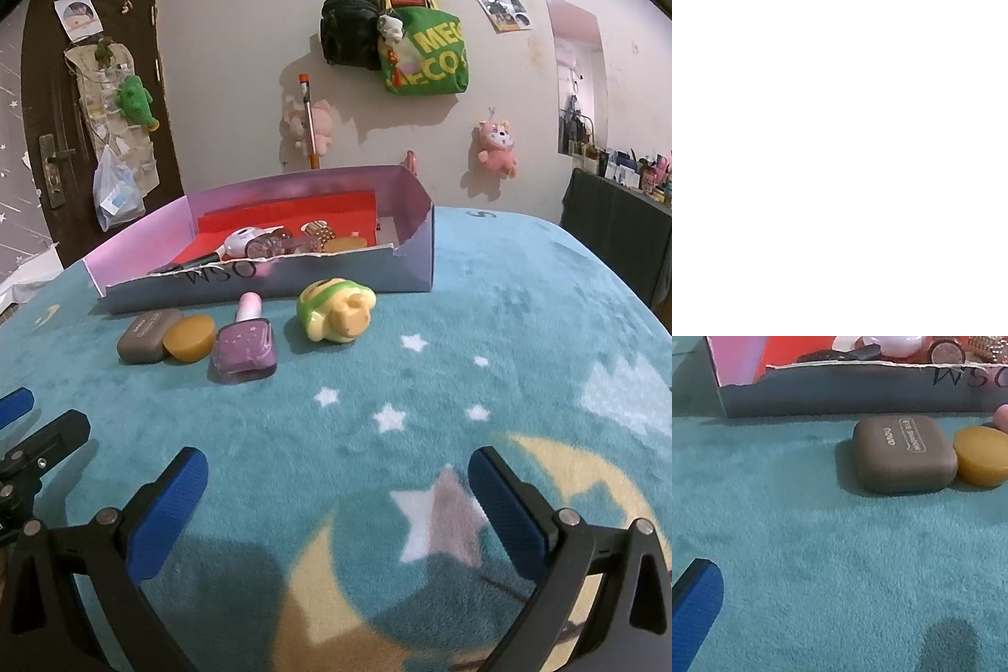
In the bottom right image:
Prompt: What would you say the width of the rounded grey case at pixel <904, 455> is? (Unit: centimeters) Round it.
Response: It's about 5 centimeters across.

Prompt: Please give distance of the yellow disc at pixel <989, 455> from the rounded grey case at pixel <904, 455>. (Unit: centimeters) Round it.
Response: Around 4 centimeters, point to point.

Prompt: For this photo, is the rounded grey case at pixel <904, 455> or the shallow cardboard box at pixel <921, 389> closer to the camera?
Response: The rounded grey case, it seems.

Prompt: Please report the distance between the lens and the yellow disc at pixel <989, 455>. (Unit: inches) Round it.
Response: About 7 inches.

